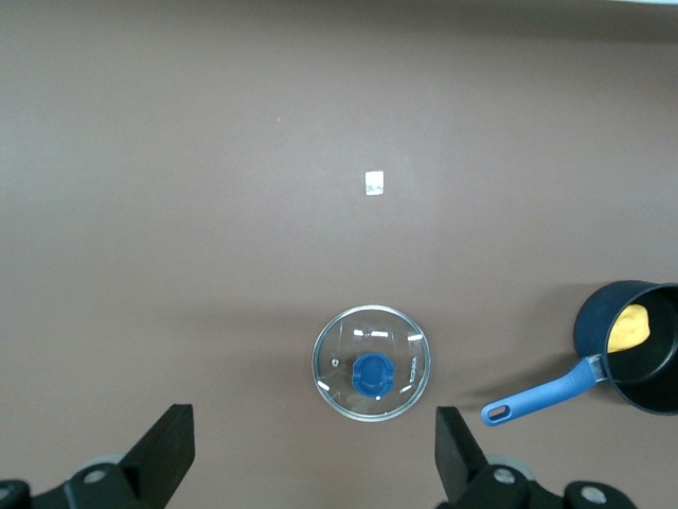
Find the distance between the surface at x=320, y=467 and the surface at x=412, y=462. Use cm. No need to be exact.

14 cm

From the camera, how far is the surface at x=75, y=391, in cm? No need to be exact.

60 cm

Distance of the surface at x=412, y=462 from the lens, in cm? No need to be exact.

61 cm

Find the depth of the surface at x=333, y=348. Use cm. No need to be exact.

59 cm

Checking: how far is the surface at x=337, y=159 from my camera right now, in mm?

575 mm

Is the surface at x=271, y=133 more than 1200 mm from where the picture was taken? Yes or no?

no

